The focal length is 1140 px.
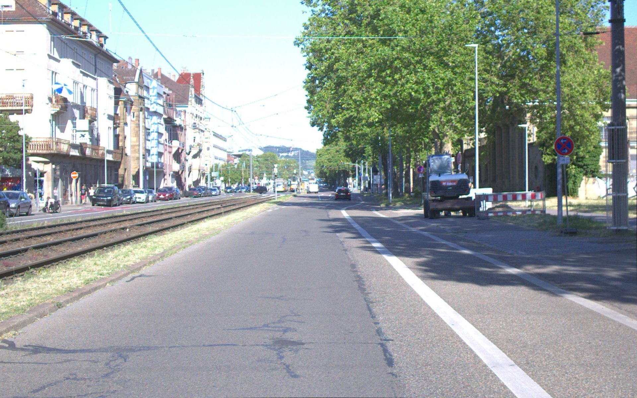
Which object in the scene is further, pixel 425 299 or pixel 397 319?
pixel 425 299

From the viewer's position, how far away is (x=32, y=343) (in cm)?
1081

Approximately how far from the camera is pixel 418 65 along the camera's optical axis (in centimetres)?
6198

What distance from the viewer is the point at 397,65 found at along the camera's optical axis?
62259mm

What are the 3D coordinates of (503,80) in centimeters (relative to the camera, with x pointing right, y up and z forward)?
(1053, 640, 6382)

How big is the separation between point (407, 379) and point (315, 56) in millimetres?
60459

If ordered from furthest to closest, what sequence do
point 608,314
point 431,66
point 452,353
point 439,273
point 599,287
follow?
point 431,66 > point 439,273 > point 599,287 > point 608,314 > point 452,353

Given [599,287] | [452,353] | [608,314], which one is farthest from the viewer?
[599,287]

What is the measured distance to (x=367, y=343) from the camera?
1096 cm

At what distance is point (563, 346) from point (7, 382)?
5307 mm

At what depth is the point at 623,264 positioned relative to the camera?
69.6ft

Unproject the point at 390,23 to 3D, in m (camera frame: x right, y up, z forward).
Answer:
(3.95, 9.15, 60.85)

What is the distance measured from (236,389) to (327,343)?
2.65m

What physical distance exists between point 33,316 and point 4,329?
1146mm

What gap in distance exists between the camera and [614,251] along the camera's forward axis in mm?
26040

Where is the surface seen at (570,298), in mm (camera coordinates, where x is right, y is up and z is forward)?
(3590, -1452, 16052)

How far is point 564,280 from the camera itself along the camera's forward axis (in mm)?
18986

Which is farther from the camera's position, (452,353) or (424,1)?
(424,1)

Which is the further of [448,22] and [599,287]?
[448,22]

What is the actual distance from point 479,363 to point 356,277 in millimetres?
9002

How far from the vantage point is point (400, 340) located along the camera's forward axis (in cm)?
1130

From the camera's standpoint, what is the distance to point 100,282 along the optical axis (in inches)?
640

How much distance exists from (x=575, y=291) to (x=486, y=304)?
119 inches
